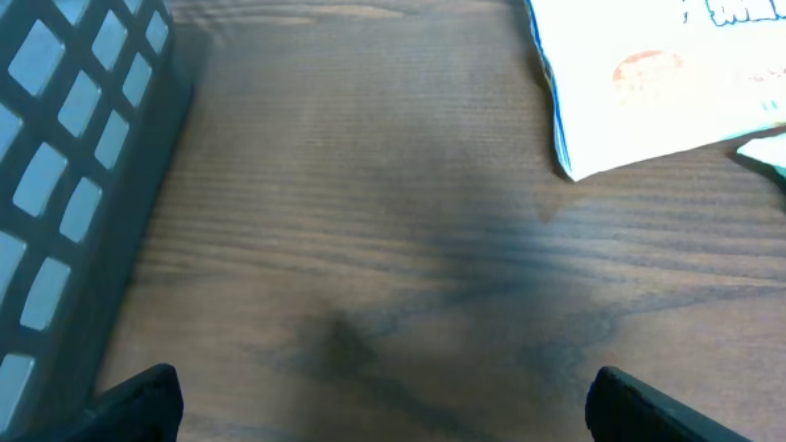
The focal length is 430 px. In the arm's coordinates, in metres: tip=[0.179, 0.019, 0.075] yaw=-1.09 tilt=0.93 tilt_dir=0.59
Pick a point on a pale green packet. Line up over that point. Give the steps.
Pale green packet: pixel (776, 151)
Spot straight below the gripper: (406, 418)
Offset right in the picture ≈ 0.164 m
Offset up in the picture ≈ 0.106 m
Picture right, in the arm's axes = (cos(yaw), sin(yaw)) = (cos(-1.09), sin(-1.09)) = (0.462, -0.887)
Picture up, in the arm's axes = (-sin(yaw), cos(yaw)) = (0.887, 0.462)
Move = offset right × picture right + offset up × picture up = 0.164 × (0.462, -0.887) + 0.106 × (0.887, 0.462) = (0.170, -0.096) m
New position = tip + move = (0.179, 0.019) + (0.170, -0.096) = (0.349, -0.077) m
Distance to move = √(0.170² + (-0.096)²) = 0.195 m
Already lined up (within 0.02 m)? 0.195 ≥ 0.02, so no
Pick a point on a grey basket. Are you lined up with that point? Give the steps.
Grey basket: pixel (74, 93)
Spot straight below the gripper: (406, 418)
Offset right in the picture ≈ -0.119 m
Offset up in the picture ≈ 0.108 m
Picture right, in the arm's axes = (cos(yaw), sin(yaw)) = (cos(-1.09), sin(-1.09)) = (0.462, -0.887)
Picture up, in the arm's axes = (-sin(yaw), cos(yaw)) = (0.887, 0.462)
Move = offset right × picture right + offset up × picture up = -0.119 × (0.462, -0.887) + 0.108 × (0.887, 0.462) = (0.041, 0.155) m
New position = tip + move = (0.179, 0.019) + (0.041, 0.155) = (0.220, 0.174) m
Distance to move = √(0.041² + 0.155²) = 0.160 m
Lined up (within 0.02 m)? 0.160 ≥ 0.02, so no
